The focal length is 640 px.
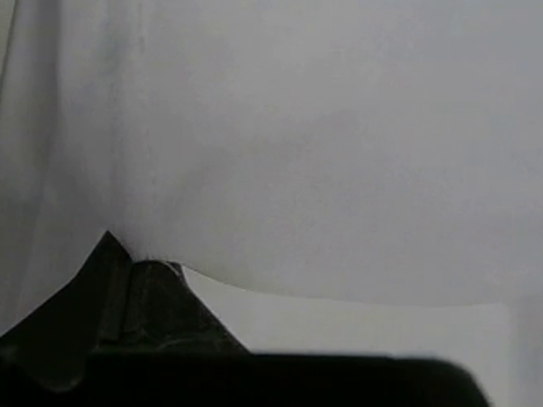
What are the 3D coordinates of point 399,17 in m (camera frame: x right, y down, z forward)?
(0.033, -0.049, 0.174)

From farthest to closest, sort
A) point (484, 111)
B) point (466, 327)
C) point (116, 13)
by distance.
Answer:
point (466, 327) > point (484, 111) > point (116, 13)

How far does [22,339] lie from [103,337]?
1.1cm

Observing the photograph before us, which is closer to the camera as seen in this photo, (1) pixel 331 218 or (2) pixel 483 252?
(1) pixel 331 218

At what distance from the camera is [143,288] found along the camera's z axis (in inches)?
4.10

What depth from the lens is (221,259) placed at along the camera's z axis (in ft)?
0.58

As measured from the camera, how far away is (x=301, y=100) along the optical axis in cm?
16.9

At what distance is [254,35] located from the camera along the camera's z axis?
0.520ft

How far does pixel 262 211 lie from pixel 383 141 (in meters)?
0.04

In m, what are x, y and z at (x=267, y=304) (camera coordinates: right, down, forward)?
(-0.002, 0.029, 0.186)

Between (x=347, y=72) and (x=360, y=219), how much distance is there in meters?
0.04

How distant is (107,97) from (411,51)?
0.08 metres

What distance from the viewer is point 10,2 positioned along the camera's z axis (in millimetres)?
134

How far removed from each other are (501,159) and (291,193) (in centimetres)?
6.7

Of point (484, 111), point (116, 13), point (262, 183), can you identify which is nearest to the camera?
point (116, 13)

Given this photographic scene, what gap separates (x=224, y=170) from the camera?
0.550ft

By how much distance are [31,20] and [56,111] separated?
22 mm

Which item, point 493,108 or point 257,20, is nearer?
point 257,20

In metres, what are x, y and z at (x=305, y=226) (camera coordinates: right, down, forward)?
(0.009, 0.006, 0.183)

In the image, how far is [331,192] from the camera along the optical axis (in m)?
0.18

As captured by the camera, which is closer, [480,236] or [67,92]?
[67,92]

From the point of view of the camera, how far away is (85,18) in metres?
0.14

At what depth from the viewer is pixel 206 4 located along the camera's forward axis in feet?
0.50
